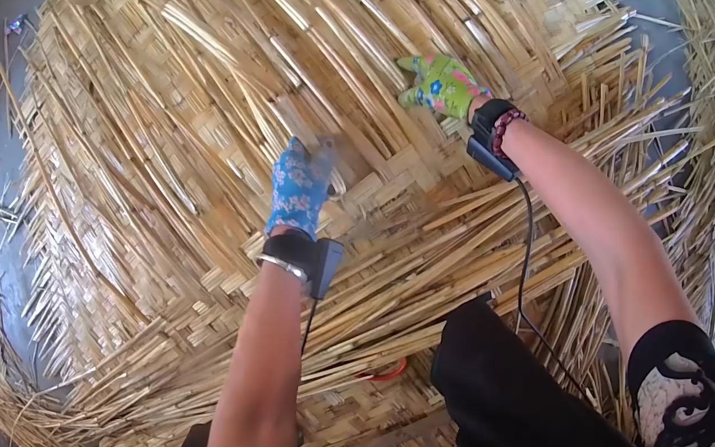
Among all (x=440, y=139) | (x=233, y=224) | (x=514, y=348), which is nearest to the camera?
(x=514, y=348)

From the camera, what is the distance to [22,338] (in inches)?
23.97

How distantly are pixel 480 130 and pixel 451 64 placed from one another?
0.303 ft

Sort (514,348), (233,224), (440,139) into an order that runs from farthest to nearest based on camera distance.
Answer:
(233,224) > (440,139) > (514,348)

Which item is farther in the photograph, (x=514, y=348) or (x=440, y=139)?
(x=440, y=139)

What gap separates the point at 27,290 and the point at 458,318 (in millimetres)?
965

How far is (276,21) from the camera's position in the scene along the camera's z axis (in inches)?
16.97

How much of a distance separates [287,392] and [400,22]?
19.00 inches

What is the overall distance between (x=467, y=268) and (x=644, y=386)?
323 millimetres

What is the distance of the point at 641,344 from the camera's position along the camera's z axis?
15.0 cm

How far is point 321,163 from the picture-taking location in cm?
37.2

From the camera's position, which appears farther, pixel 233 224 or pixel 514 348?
pixel 233 224

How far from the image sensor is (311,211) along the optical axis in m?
0.357

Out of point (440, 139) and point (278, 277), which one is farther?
point (440, 139)

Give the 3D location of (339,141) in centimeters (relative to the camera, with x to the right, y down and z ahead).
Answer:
(-2.3, -10.9, 45.1)

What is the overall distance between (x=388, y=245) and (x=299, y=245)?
0.556 feet

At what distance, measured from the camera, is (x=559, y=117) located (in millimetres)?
440

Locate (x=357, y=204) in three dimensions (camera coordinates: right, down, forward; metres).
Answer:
(0.000, -0.026, 0.466)

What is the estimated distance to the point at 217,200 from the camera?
49.0 cm

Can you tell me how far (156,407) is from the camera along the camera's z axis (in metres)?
0.549

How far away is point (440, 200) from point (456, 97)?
15.9 cm

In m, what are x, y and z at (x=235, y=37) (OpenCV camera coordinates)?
(-0.175, -0.286, 0.445)

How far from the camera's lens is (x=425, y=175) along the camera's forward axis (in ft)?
1.525
